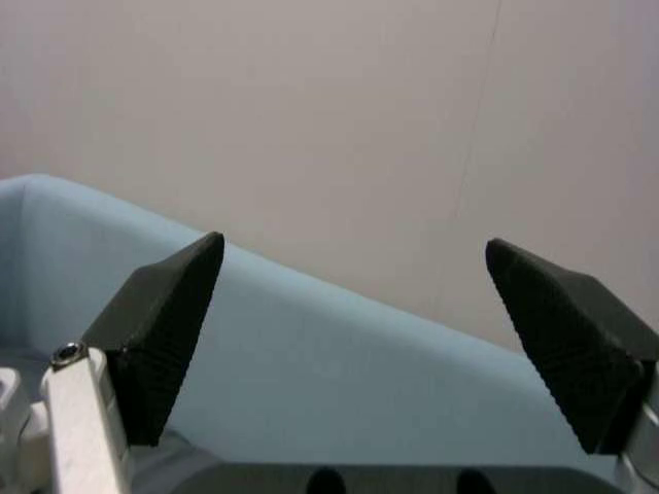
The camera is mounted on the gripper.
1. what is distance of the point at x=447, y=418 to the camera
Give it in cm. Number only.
68.6
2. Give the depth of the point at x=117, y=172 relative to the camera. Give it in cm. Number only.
105.1
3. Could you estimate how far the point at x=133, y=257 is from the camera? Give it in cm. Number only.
88.5
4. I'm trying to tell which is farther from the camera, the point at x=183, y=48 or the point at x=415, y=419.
point at x=183, y=48
